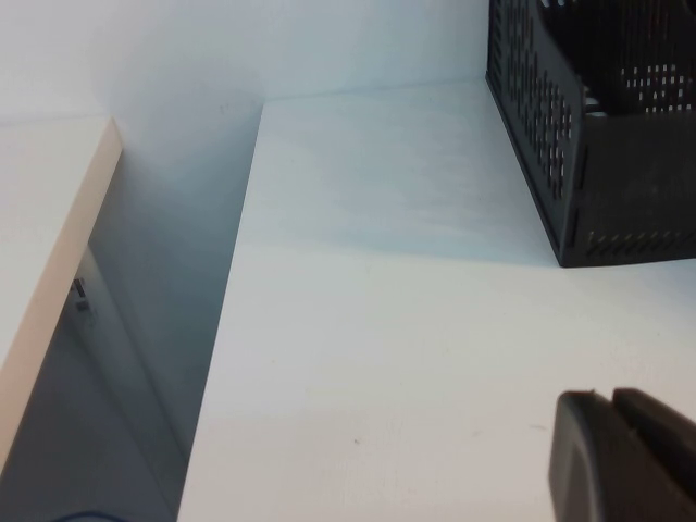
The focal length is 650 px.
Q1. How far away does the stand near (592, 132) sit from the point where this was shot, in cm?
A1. Somewhere near 33.1 cm.

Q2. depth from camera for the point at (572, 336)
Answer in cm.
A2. Estimated at 34.2 cm.

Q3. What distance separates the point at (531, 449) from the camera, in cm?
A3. It's roughly 29.2 cm from the lens.

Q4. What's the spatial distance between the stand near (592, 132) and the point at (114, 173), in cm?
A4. Just about 45.3 cm.

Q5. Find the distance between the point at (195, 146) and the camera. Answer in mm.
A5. Roughly 610 mm from the viewpoint.

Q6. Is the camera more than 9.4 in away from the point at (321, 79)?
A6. Yes.

